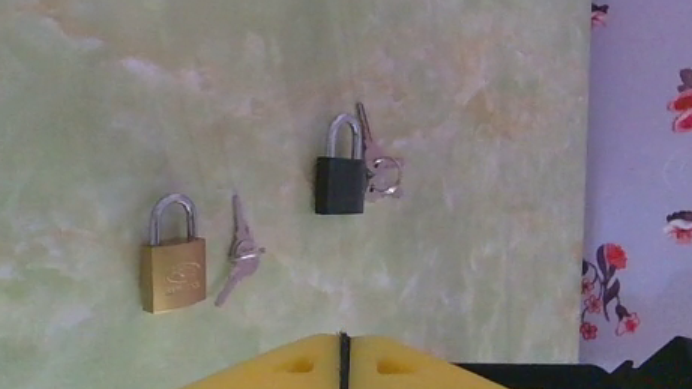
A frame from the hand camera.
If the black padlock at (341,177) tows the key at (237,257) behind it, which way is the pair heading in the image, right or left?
right

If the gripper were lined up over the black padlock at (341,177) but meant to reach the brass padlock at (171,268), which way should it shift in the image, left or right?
left

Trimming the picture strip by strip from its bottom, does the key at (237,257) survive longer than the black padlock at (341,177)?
no

